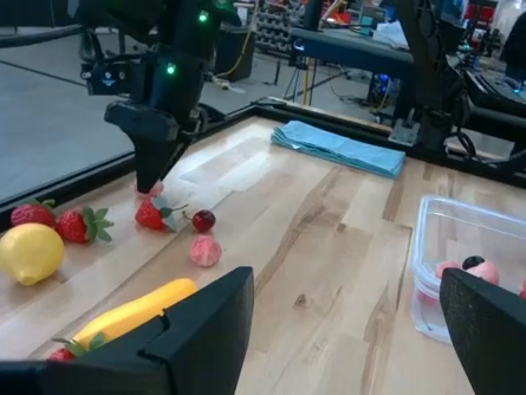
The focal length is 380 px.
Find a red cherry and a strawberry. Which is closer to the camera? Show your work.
Red cherry: pixel (205, 219), depth ≈ 41.0 cm
Strawberry: pixel (80, 226), depth ≈ 35.6 cm
Depths: 35.6 < 41.0
Answer: strawberry
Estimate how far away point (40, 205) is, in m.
0.354
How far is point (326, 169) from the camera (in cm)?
61.5
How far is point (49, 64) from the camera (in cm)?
350.5
